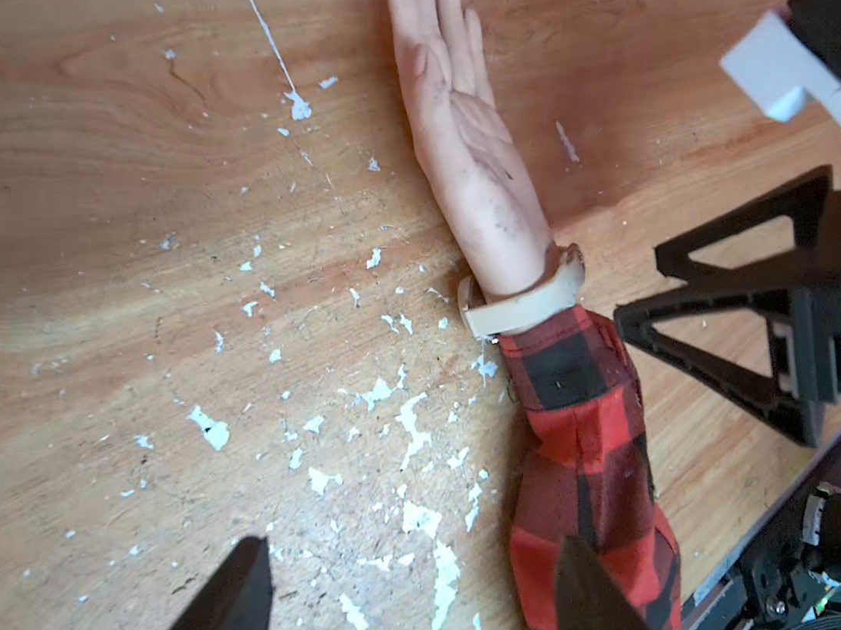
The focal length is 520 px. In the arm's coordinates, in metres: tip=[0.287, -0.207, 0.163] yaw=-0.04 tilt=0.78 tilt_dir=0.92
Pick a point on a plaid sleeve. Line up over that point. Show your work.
Plaid sleeve: at (587, 492)
Going straight down, the gripper lands at: (243, 440)
Offset right in the image: about 0.153 m
Offset up in the image: about -0.029 m
Image right, in the arm's axes = (cos(yaw), sin(yaw)) = (cos(-0.04), sin(-0.04)) = (0.999, -0.040)
Image up, in the arm's axes = (-sin(yaw), cos(yaw)) = (0.040, 0.999)
Move = offset right * image right + offset up * image up = 0.153 * (0.999, -0.040) + (-0.029) * (0.040, 0.999) = (0.152, -0.035) m
Goal = tip + move = (0.287, -0.207) + (0.152, -0.035) = (0.439, -0.242) m
Distance to move = sqrt(0.152^2 + (-0.035)^2) = 0.156 m
Lined up before moving (within 0.02 m)? 0.156 >= 0.02, so no
